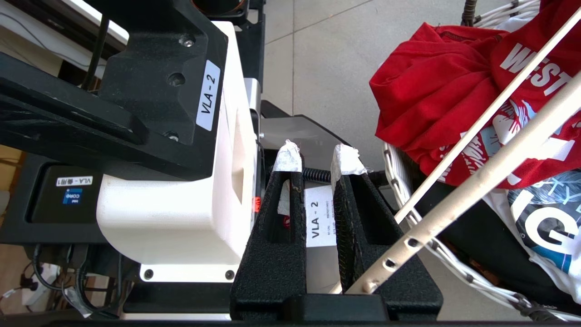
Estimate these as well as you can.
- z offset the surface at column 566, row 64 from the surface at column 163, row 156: 13.9 centimetres.
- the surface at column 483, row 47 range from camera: 35.6 centimetres.
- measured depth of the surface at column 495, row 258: 30.9 centimetres.
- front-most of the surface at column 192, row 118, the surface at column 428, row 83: The surface at column 192, row 118.
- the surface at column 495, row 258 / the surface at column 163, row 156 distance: 34.2 centimetres.
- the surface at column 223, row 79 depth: 16.5 centimetres.
